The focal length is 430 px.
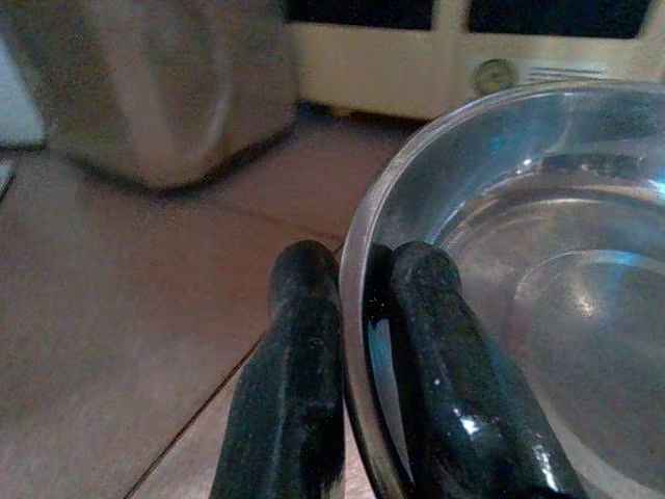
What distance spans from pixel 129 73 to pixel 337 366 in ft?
0.551

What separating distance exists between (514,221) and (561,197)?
0.072 ft

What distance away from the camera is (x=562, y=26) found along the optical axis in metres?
0.180

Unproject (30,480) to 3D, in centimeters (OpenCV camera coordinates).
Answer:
(-8.2, 6.2, 11.3)

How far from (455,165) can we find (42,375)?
0.502ft

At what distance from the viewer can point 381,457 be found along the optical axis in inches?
2.63

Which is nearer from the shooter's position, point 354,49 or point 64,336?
point 64,336

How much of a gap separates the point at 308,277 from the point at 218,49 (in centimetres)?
15.3

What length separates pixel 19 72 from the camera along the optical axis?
21.5 centimetres

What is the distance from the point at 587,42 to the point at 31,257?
0.263m

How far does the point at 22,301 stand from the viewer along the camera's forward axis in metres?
0.168

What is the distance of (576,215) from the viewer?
14.8 cm

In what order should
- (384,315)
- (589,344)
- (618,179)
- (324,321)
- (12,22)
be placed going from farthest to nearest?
(12,22) → (618,179) → (589,344) → (384,315) → (324,321)

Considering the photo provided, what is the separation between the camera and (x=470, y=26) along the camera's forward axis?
0.196 metres

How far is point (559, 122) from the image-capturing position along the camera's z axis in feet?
0.474

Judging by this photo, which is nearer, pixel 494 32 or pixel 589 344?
pixel 589 344

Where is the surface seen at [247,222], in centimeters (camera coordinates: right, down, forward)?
(-4.3, -1.2, 20.1)

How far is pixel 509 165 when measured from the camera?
149 millimetres

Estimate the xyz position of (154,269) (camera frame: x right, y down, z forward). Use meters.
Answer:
(-0.078, 0.009, 0.179)

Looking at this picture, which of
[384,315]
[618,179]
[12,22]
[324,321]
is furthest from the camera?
[12,22]

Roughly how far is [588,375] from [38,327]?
183 millimetres

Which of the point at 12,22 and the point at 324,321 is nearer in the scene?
the point at 324,321

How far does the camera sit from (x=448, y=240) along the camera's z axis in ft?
0.459
